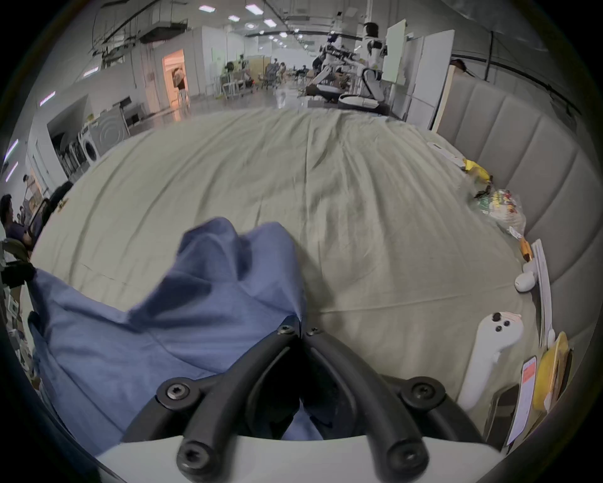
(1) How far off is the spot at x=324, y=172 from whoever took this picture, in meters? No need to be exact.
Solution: 0.29 m
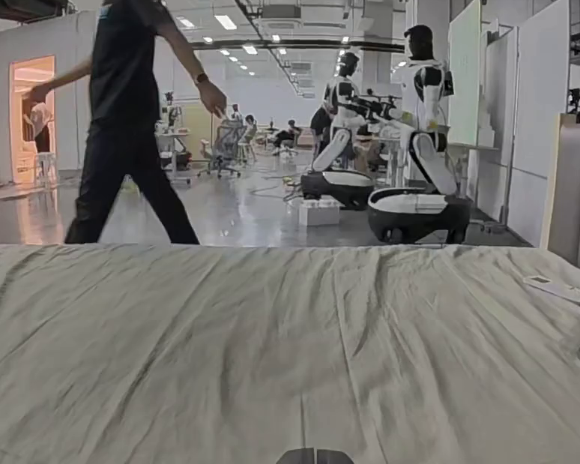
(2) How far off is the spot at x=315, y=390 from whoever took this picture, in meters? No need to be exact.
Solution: 0.46 m
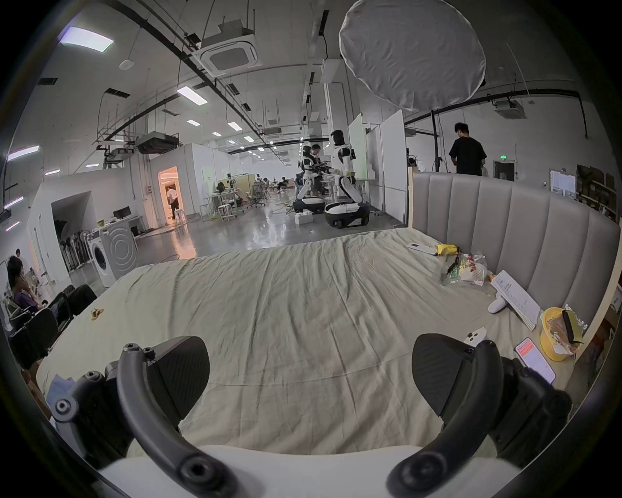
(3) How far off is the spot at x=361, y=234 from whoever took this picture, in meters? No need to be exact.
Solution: 1.04 m
